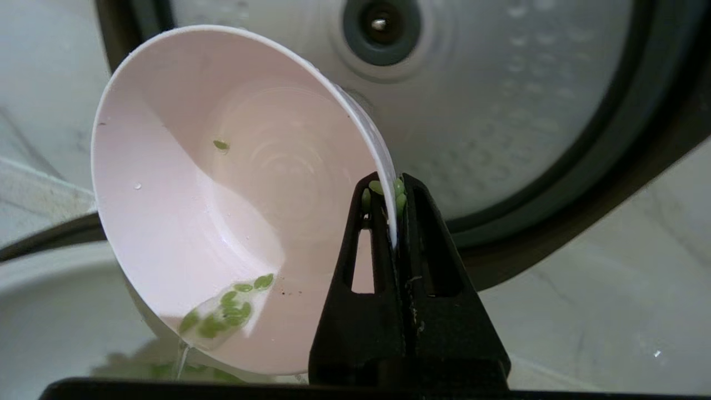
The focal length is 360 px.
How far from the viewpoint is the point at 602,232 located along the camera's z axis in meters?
0.349

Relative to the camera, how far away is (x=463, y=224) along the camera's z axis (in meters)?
0.207
